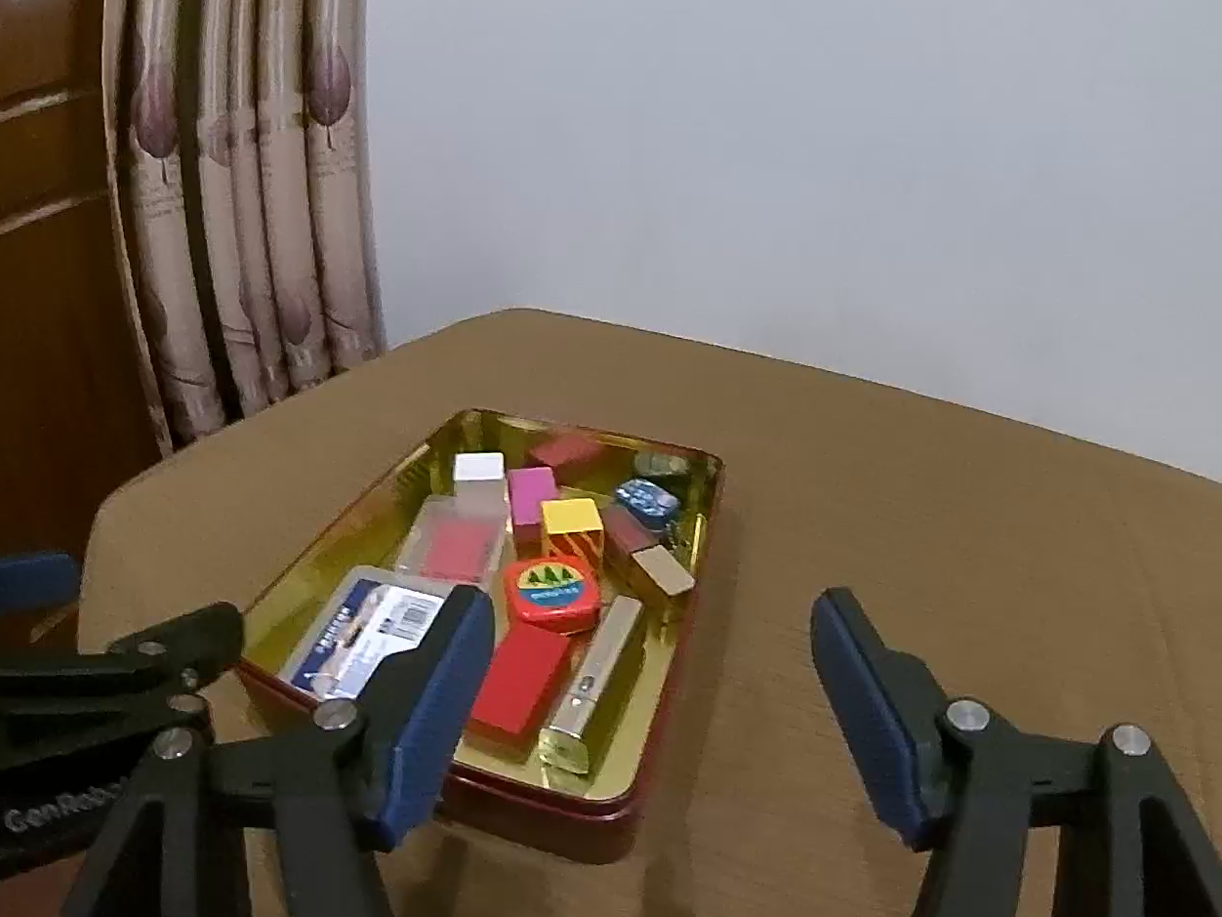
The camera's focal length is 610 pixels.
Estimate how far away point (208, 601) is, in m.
0.265
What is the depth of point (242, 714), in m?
0.208
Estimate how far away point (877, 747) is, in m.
0.076
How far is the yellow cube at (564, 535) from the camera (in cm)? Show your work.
Actual size ~ 3.1 cm
Endpoints: (543, 535), (603, 535)
Apparent size = 603 - 543 = 60 px
Depth = focal length * actual size / apparent size = 610 * 3.1 / 60 = 31.5 cm
